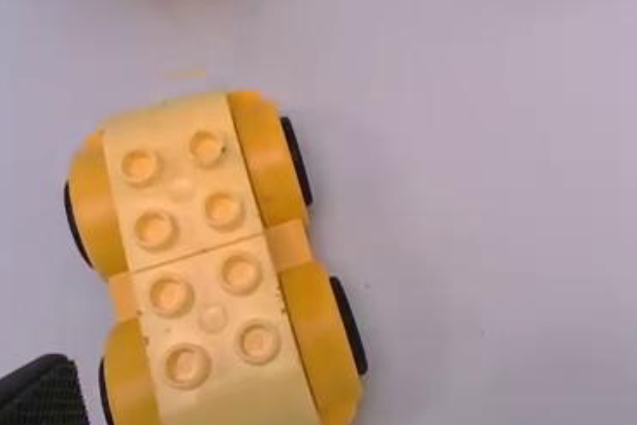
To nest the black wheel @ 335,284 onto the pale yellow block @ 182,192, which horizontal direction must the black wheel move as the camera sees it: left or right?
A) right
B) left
B

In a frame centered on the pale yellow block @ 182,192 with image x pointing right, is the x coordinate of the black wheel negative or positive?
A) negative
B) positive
B

